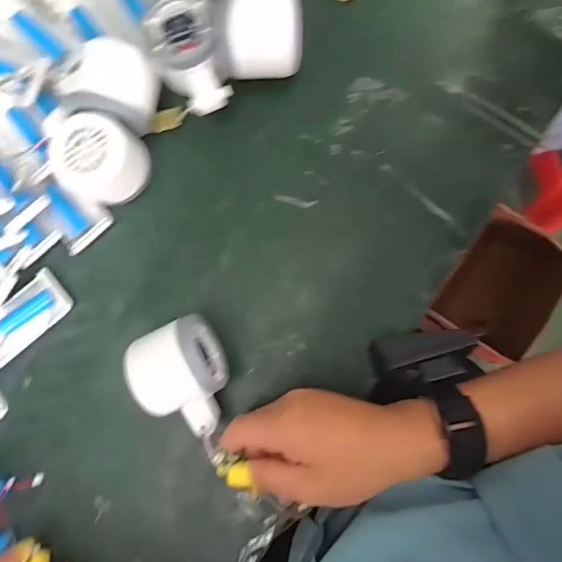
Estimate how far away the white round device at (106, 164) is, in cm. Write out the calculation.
Edge pixels: (48, 157), (150, 157)
True size ≈ 8.0 cm
Size in the image = 150 - 48 = 102 px
Focal length ≈ 450 px
Distance from the camera = focal length · true size / size in the image = 450 · 8.0 / 102 = 35.3 cm
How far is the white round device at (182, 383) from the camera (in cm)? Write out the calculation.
Edge pixels: (199, 314), (199, 438)
True size ≈ 9.0 cm
Size in the image = 438 - 314 = 124 px
Distance from the camera = focal length · true size / size in the image = 450 · 9.0 / 124 = 32.7 cm
